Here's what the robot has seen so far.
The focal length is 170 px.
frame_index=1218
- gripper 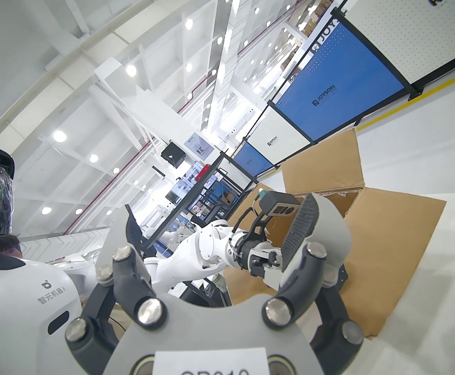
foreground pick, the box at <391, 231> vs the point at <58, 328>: the box at <391, 231>
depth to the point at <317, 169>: 441 millimetres
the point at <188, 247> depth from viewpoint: 417 millimetres
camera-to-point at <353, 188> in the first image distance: 348 millimetres
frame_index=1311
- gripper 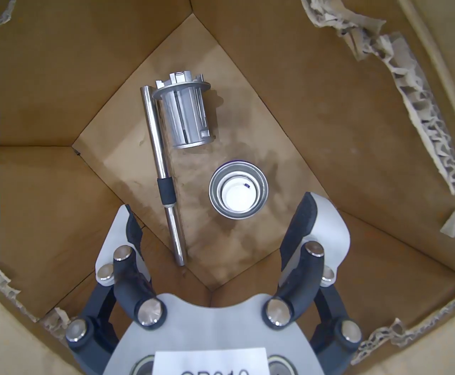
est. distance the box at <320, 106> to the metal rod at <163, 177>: 173 millimetres
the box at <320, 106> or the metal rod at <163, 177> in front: the box
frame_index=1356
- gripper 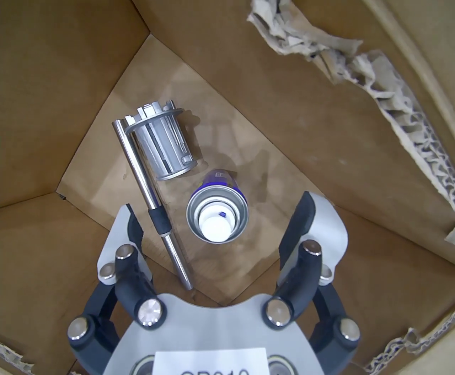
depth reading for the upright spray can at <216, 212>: 109 millimetres
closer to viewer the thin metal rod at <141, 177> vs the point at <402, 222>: the point at <402, 222>
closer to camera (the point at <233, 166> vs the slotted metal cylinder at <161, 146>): the slotted metal cylinder at <161, 146>
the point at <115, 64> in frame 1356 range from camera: 158 millimetres
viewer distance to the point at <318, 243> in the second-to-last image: 73 millimetres
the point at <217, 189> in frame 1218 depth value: 3459 millimetres
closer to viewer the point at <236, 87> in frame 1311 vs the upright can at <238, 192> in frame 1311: the upright can at <238, 192> in frame 1311
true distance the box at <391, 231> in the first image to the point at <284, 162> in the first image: 370 millimetres
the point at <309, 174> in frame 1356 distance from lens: 199 millimetres
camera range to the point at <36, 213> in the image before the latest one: 137 millimetres
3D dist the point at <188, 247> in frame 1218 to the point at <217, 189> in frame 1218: 3045 millimetres
